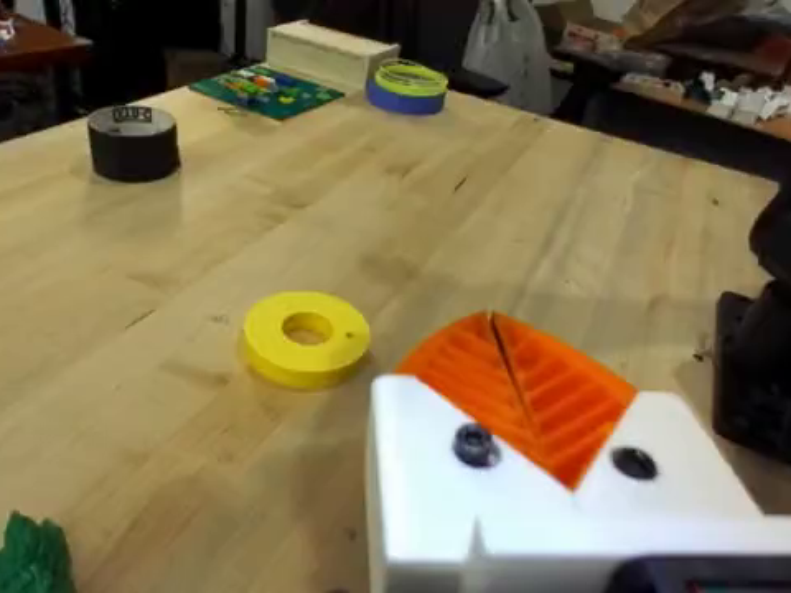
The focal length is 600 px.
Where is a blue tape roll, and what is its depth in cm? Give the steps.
Position in the image: (409, 86)
Edge pixels: (367, 79), (445, 95)
Span in the image = √((445 − 367)² + (95 − 79)²) = 80 px
True span ≈ 11.7 cm
Depth = focal length × true span / span in the image = 600 × 11.7 / 80 = 87.8 cm
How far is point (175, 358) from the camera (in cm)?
40.5
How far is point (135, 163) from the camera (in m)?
0.586
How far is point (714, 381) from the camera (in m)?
0.459
